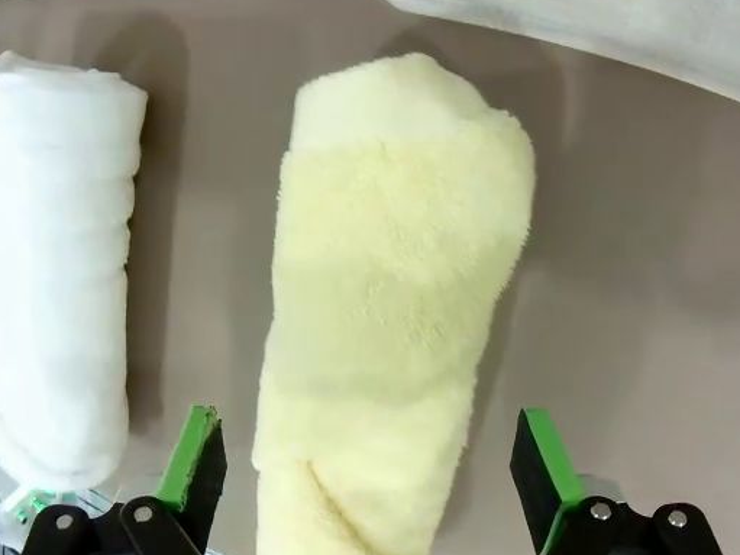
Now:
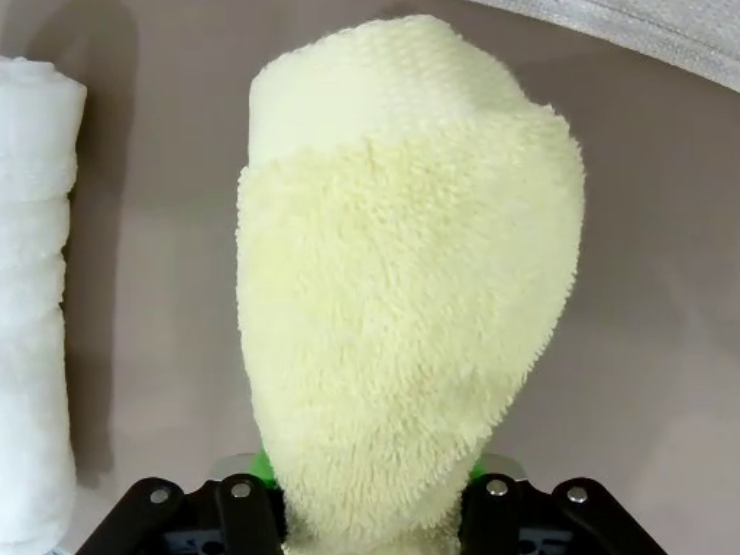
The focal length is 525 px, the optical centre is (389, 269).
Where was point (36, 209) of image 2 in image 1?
[108, 185]
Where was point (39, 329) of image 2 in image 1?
[108, 282]
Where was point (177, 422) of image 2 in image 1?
[218, 367]
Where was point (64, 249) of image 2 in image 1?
[129, 221]
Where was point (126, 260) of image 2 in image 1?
[180, 230]
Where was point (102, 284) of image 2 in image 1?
[159, 251]
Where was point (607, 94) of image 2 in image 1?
[554, 86]
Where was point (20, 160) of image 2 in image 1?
[96, 147]
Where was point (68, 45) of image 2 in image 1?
[131, 58]
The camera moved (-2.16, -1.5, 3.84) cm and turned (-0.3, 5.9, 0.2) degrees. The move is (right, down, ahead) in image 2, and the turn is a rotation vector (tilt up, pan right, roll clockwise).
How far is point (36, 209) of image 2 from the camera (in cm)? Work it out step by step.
In image 1: (108, 185)
Lens distortion: too large to triangulate
Depth ~ 14.0 cm
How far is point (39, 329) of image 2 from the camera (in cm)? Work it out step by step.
In image 1: (108, 282)
Lens distortion: too large to triangulate
Depth ~ 15.4 cm
